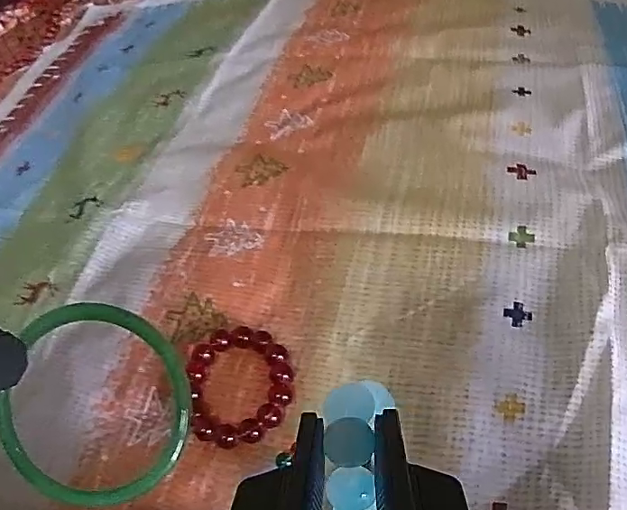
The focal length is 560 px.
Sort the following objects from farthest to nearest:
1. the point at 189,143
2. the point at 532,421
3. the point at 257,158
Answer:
the point at 189,143
the point at 257,158
the point at 532,421

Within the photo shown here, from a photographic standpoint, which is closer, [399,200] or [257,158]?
[399,200]

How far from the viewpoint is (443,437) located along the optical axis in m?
0.258

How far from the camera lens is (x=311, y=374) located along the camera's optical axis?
30.0 cm

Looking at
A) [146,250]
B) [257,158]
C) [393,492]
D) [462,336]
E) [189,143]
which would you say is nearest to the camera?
[393,492]

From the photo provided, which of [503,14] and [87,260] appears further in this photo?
[503,14]

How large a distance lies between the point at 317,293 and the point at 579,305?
15.5cm

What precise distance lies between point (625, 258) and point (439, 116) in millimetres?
190

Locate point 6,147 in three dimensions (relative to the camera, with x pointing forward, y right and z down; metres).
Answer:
(0.550, -0.346, -0.126)

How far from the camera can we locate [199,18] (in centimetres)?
64.6

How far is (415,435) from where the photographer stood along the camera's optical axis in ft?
0.868

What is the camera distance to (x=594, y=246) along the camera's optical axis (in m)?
0.306

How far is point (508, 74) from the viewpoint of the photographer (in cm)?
45.0

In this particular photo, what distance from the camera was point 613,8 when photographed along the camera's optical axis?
1.702 feet

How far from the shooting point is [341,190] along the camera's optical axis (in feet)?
1.278

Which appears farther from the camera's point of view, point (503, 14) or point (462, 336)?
point (503, 14)

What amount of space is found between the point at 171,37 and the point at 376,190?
0.397 meters

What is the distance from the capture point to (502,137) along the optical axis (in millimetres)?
392

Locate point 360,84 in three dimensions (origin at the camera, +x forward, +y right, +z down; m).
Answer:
(0.476, 0.040, -0.152)

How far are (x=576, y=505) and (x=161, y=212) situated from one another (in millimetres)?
343

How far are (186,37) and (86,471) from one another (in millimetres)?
508

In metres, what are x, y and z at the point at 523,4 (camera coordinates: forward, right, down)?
(0.539, 0.225, -0.282)

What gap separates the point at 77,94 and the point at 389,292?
1.525 feet
